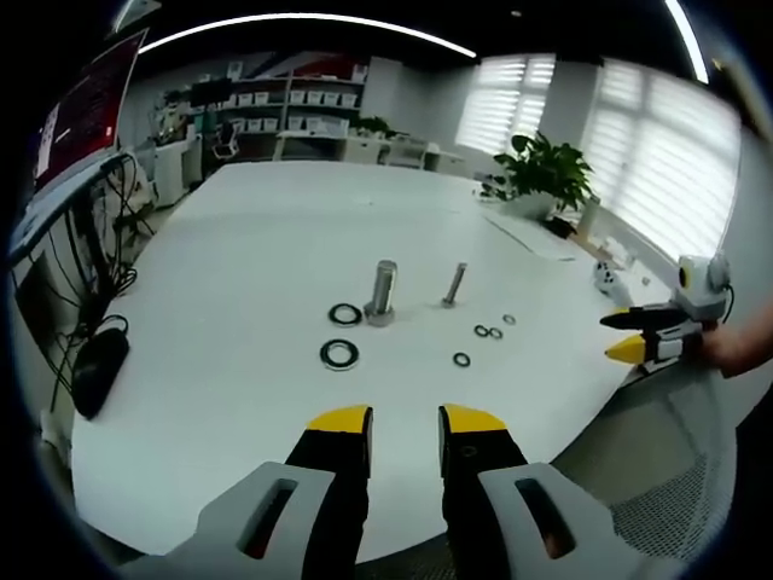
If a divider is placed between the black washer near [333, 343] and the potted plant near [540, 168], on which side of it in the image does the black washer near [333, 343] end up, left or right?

Left.

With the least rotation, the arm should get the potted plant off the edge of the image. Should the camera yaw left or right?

Left.

